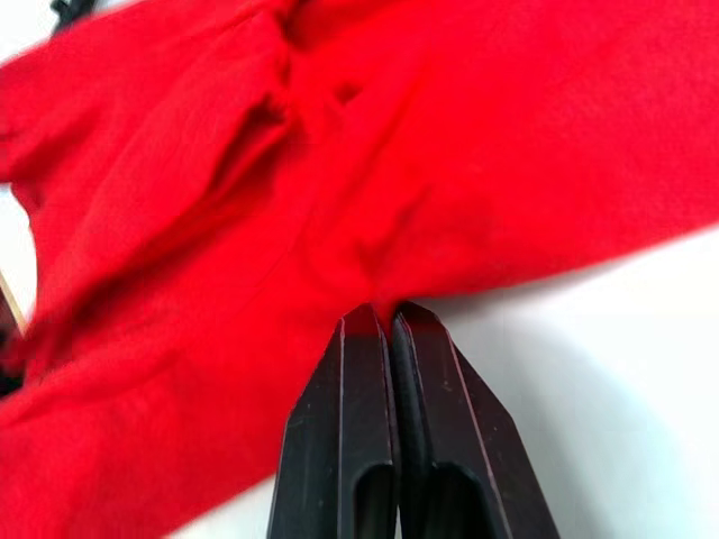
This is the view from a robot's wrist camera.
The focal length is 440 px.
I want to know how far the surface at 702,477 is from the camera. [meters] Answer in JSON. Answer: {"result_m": 0.076}
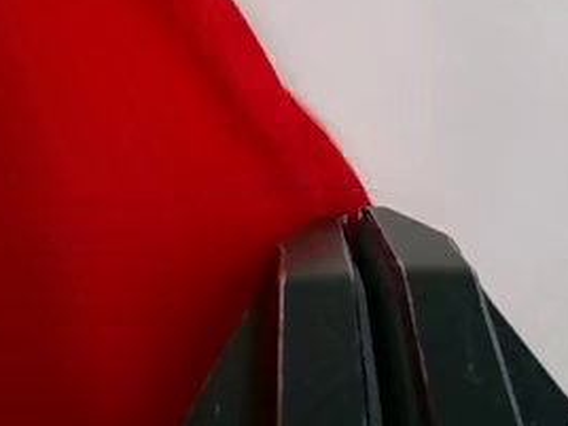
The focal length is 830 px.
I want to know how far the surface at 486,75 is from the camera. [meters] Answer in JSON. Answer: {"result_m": 0.104}
